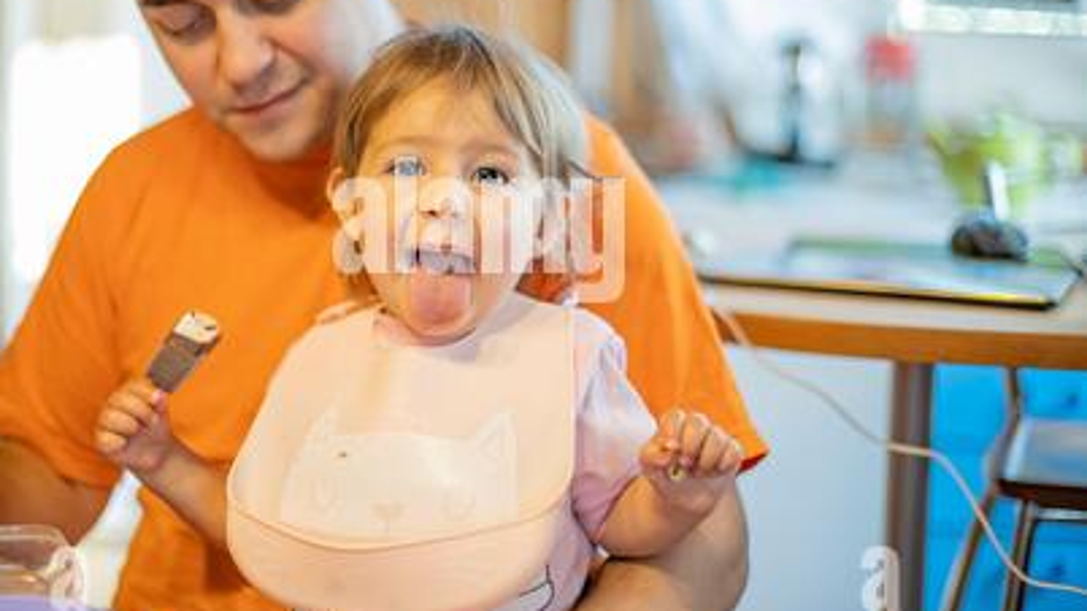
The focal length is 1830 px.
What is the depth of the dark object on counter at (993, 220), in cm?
151.3
